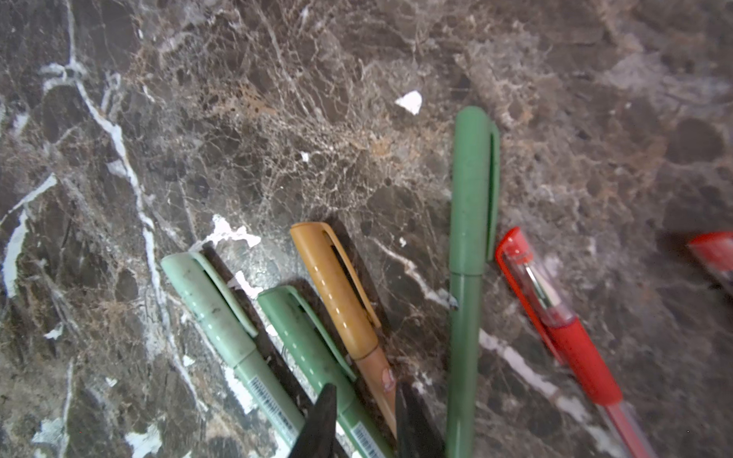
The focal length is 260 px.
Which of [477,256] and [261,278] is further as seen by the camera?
[261,278]

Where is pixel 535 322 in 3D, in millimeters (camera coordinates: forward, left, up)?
(99, -66, -34)

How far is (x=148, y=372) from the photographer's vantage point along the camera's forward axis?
0.138 meters

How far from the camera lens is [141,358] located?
13.9cm

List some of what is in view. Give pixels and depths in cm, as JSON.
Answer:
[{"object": "red pen", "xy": [571, 341], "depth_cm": 9.2}, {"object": "tan pen", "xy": [373, 364], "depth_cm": 10.4}, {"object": "pale green pen", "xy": [237, 348], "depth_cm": 11.5}, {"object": "red cap", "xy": [520, 258], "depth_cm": 9.6}, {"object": "dark green pen", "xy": [467, 297], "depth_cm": 9.7}, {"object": "tan cap", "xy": [336, 286], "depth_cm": 10.7}]

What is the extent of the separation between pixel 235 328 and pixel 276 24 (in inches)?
5.27

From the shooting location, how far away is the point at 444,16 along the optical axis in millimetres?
107

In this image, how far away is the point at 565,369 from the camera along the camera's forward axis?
0.101m

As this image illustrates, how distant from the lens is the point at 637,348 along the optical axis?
97 millimetres

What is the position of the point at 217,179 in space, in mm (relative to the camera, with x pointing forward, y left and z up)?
(128, 73, 23)

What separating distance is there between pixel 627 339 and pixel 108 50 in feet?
0.898

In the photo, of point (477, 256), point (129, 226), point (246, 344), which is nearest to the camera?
point (477, 256)

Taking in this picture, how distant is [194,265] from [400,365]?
10.4cm

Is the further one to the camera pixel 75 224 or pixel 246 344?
pixel 75 224

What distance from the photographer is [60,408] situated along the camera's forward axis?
15.0cm

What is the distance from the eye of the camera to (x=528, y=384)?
104 mm

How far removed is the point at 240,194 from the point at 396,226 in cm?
7.7

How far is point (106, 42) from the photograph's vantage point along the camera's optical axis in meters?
0.138
